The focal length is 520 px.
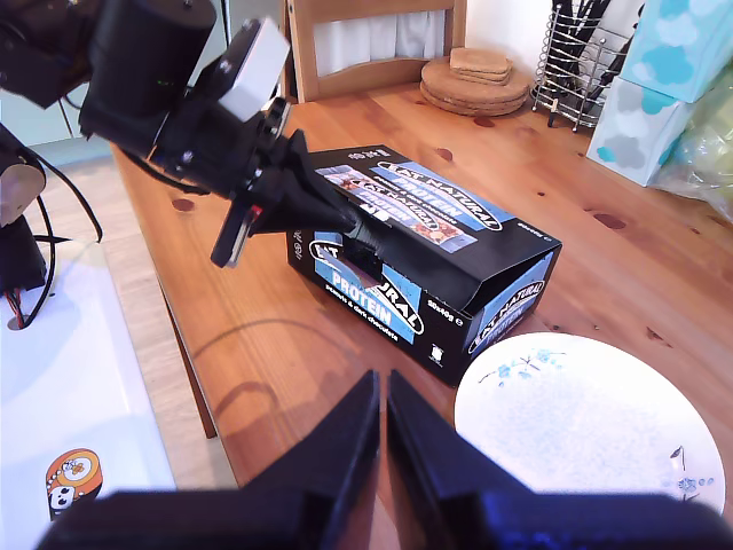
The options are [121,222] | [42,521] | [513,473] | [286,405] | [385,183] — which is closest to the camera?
[42,521]

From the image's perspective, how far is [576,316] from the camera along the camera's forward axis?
52.4 cm

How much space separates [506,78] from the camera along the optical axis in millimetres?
877

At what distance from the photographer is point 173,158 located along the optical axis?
344mm

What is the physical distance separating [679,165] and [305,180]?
544 millimetres

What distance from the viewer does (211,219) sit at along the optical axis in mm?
610

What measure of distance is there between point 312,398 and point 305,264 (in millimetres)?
147

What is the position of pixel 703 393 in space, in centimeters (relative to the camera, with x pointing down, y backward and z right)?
(10.3, -46.3, 29.3)

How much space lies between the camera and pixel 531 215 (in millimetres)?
650

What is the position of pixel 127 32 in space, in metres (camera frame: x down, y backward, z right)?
(-0.136, -0.289, -0.137)

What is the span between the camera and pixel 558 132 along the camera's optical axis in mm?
821

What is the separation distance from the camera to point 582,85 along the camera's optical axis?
82.4 cm

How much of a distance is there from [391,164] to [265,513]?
0.502m

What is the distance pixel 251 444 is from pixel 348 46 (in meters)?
0.706

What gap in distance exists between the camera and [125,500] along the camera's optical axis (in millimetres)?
56

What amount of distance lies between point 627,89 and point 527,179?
0.545ft

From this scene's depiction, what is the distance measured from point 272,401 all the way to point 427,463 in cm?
36.8

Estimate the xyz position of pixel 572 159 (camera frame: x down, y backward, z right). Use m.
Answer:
(-0.173, -0.760, 0.289)

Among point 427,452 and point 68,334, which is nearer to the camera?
point 427,452

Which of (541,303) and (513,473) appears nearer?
(513,473)

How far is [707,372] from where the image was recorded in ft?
1.575

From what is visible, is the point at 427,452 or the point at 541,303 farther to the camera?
the point at 541,303

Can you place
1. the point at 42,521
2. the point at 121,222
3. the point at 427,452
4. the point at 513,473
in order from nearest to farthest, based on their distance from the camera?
the point at 427,452
the point at 42,521
the point at 513,473
the point at 121,222
